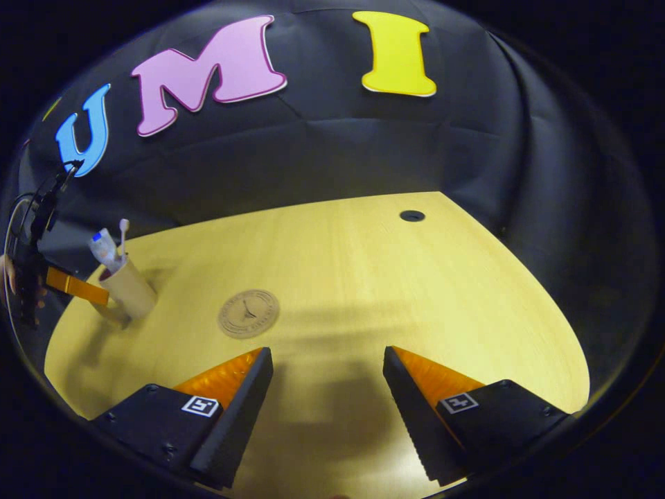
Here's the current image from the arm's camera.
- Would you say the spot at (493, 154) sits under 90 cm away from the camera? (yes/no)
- yes
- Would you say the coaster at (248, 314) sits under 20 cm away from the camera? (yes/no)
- no
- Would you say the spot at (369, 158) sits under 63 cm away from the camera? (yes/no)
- yes
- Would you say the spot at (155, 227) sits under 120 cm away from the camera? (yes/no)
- yes
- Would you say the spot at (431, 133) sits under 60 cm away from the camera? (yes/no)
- yes
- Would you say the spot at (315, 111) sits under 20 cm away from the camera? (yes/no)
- no
